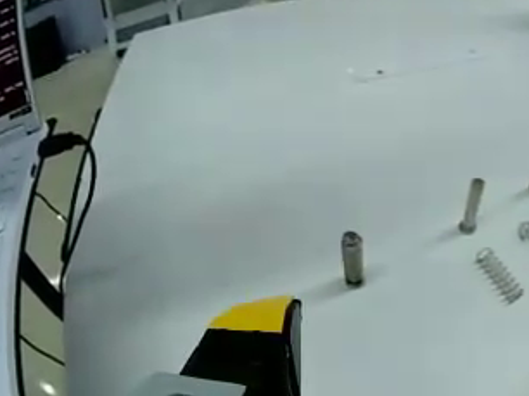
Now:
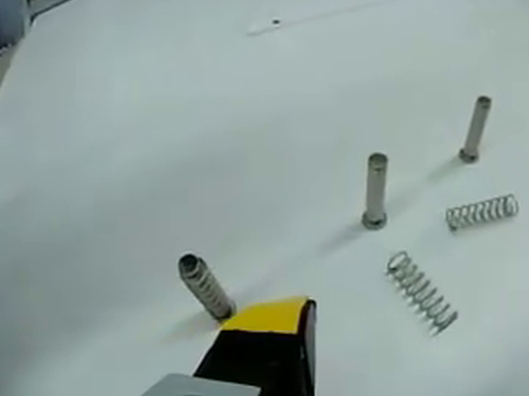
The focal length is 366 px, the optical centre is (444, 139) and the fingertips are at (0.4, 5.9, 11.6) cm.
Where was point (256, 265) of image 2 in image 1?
[377, 252]
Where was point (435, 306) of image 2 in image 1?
[508, 285]
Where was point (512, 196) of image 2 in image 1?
out of view
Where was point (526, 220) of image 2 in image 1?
out of view
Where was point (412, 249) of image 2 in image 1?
[494, 247]
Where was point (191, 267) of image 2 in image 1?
[352, 239]
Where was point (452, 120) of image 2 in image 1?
[523, 160]
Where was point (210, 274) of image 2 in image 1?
[360, 246]
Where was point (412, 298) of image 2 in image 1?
[492, 280]
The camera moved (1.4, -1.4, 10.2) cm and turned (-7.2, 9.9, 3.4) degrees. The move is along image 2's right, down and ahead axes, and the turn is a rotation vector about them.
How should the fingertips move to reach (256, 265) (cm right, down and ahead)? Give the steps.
Same point in image 1: (377, 252)
Lens distortion: too large to triangulate
Depth ≈ 19.8 cm
Right of the camera ≈ -11.7 cm
Down from the camera ≈ 7.9 cm
From the fingertips = (right, down, depth) − fingertips = (-11.7, 7.9, 19.8) − (0.4, 5.9, 11.6) = (-12.1, 2.0, 8.2) cm
Between the fingers? no
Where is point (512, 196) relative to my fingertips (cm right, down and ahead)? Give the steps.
Same point in image 1: out of view, so can't triangulate
Depth ≈ 27.1 cm
Right of the camera ≈ 5.2 cm
Down from the camera ≈ 4.3 cm
From the fingertips = (right, down, depth) − fingertips = (5.2, 4.3, 27.1) − (0.4, 5.9, 11.6) = (4.8, -1.6, 15.5) cm
Between the fingers? no
